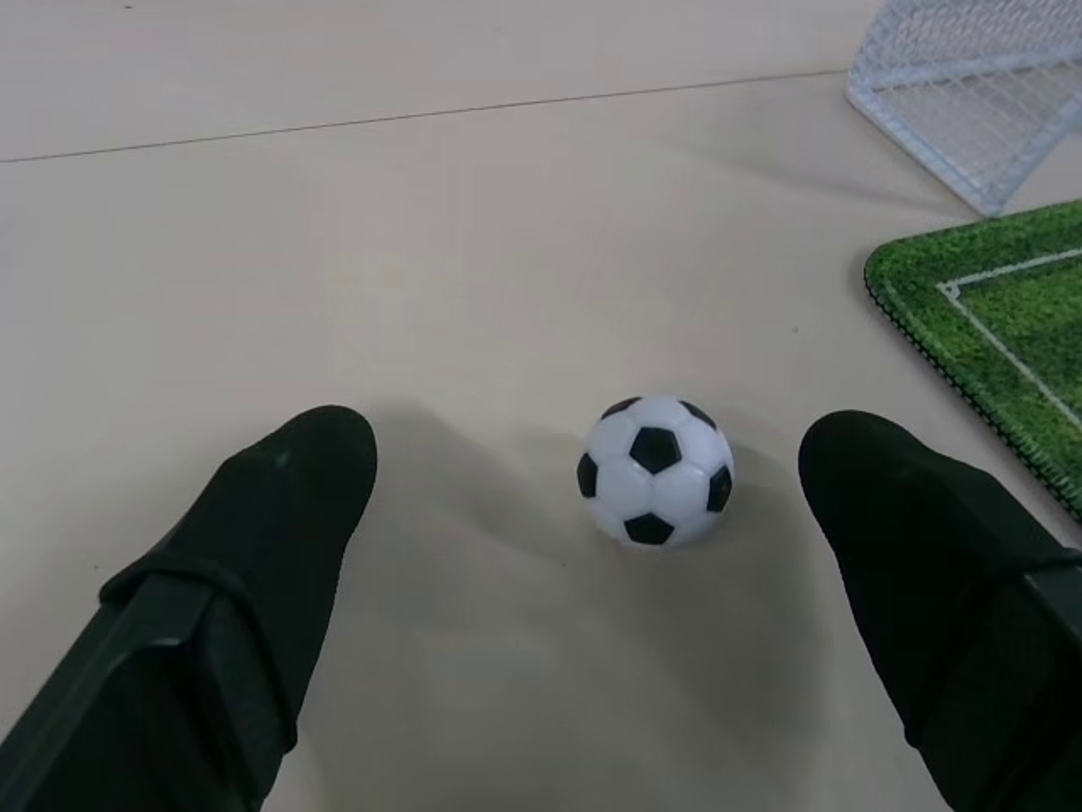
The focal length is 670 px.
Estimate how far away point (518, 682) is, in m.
0.089
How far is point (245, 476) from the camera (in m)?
0.073
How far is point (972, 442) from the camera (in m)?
0.120
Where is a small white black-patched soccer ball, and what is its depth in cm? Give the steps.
Pixel: (656, 472)
Edge pixels: (577, 471), (732, 471)
Size in the image = 732 - 577 = 155 px
Actual size ~ 2.3 cm
Depth = focal length * actual size / size in the image = 670 * 2.3 / 155 = 9.9 cm
